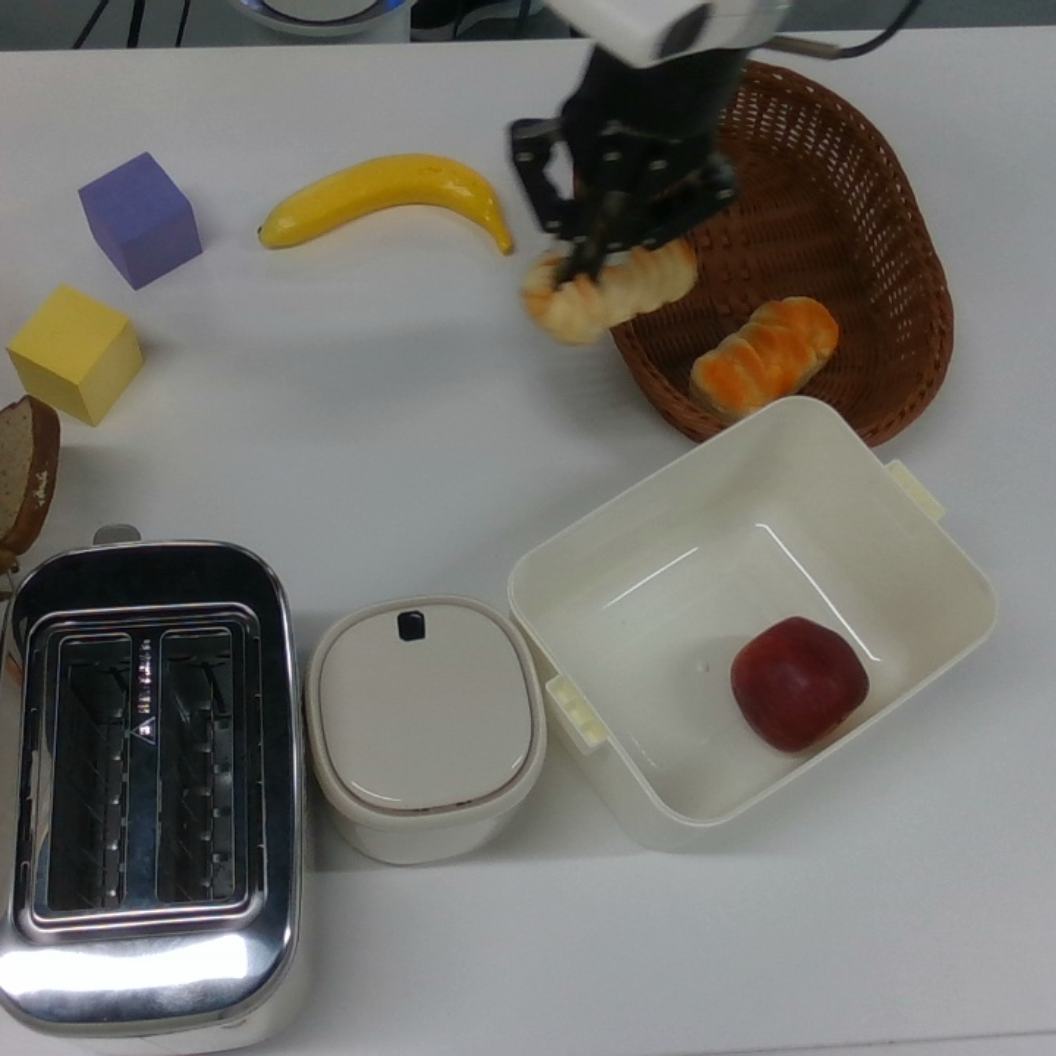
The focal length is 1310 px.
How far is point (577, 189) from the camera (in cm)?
72.0
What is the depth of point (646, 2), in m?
0.563
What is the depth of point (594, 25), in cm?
57.1
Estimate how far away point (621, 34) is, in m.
0.564
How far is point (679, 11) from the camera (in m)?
0.563
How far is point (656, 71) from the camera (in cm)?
62.2
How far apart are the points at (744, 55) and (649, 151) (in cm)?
7.2
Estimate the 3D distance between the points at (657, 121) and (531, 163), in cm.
7.6
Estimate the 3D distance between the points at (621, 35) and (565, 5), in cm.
3.2
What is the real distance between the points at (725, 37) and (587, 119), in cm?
9.4
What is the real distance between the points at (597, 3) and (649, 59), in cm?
3.2
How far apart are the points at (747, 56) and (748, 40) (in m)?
0.029
